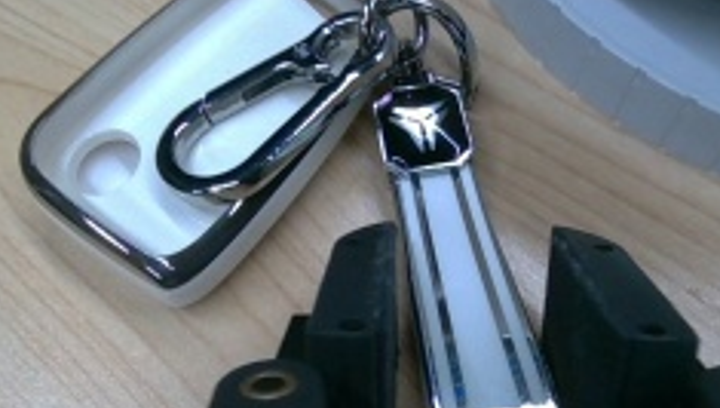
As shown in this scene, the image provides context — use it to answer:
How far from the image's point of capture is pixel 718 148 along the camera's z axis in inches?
4.56

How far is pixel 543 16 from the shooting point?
5.06 inches

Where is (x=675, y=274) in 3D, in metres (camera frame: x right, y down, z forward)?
(0.056, 0.012, 0.112)

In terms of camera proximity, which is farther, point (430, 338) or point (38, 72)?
point (38, 72)

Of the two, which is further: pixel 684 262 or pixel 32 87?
pixel 32 87

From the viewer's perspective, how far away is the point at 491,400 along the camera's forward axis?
0.268 ft

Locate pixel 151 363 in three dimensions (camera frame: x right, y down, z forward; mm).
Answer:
(-34, 26, 110)

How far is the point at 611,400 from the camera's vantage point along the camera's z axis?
68 millimetres

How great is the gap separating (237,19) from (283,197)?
38mm

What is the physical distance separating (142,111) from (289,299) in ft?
0.136

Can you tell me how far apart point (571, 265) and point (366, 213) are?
1.87 inches

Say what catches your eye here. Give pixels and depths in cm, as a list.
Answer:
- white striped strap (491, 400): 8.2 cm

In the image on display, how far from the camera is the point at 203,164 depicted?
0.375 ft

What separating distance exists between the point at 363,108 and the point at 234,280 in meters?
0.041

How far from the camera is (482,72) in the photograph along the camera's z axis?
0.445 ft

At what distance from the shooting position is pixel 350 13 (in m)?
0.120

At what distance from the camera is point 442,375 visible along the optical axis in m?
0.093

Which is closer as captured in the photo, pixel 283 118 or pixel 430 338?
pixel 430 338
